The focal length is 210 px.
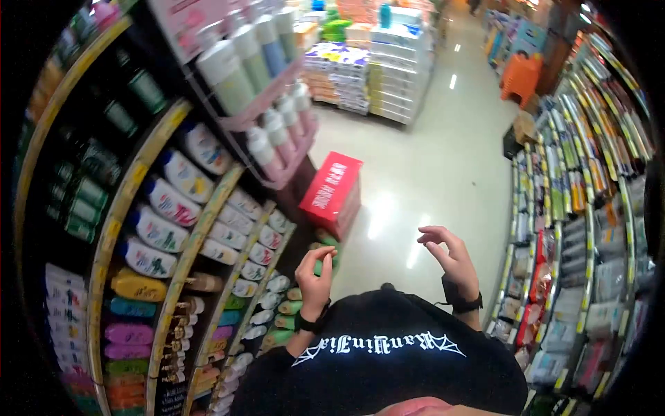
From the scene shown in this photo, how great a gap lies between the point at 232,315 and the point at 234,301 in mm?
107

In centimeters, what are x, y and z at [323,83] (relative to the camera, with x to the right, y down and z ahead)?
(-12.7, -110.8, 163.7)

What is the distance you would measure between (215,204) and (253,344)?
1154 mm

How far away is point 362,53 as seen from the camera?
1.380 m

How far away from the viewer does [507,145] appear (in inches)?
59.41

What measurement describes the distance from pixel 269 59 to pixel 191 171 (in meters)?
0.352

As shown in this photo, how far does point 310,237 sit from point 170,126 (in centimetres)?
102.4

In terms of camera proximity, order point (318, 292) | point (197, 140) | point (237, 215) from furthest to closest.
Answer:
point (237, 215)
point (197, 140)
point (318, 292)

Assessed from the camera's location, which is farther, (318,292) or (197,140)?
(197,140)

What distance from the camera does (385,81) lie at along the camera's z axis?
1.437 m

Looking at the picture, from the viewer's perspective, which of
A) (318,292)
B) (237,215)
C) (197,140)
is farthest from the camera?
(237,215)

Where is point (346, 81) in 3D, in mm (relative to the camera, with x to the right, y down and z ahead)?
(78, -1061, 1542)

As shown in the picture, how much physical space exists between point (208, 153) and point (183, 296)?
54.9 cm

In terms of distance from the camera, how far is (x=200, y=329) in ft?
2.139

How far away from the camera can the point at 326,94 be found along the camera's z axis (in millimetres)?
1749

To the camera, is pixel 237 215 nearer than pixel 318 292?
No

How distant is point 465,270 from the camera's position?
0.305 metres

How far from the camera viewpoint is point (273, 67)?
0.435m

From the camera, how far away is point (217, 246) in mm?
639

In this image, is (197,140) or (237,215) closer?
(197,140)

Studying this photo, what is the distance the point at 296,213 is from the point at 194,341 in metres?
0.838

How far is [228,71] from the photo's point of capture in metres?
0.322

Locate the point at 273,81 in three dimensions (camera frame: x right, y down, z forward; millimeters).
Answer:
(-166, -330, 459)
